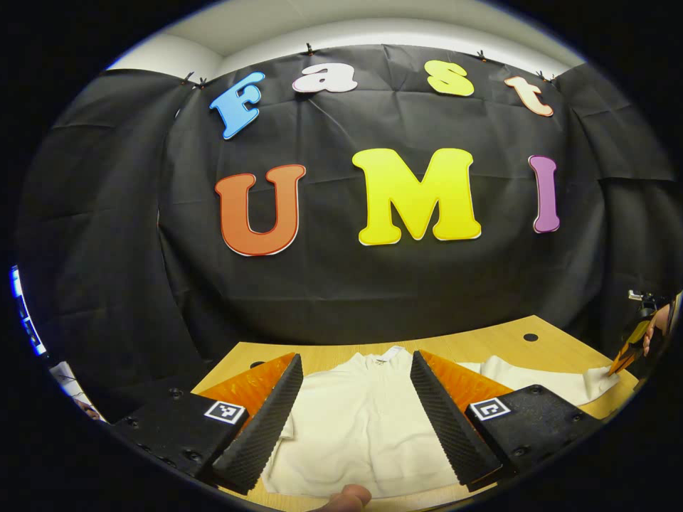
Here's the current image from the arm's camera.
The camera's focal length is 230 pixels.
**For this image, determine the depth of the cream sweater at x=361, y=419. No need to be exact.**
32 centimeters

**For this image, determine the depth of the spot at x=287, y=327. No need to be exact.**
67 centimeters

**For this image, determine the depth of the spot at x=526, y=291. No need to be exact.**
58 centimeters

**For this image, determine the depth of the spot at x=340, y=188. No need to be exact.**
60 centimeters

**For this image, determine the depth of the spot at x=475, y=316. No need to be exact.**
61 centimeters

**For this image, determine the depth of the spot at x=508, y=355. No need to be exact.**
44 centimeters

